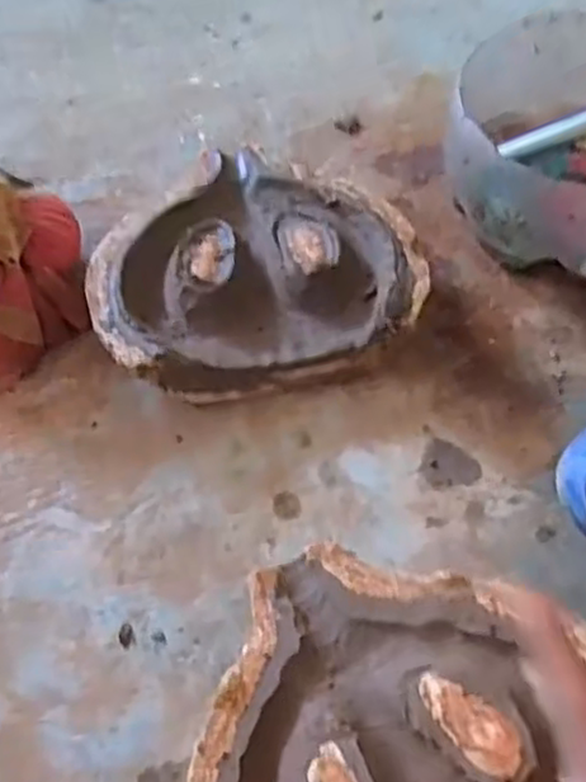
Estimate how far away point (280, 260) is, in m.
0.706
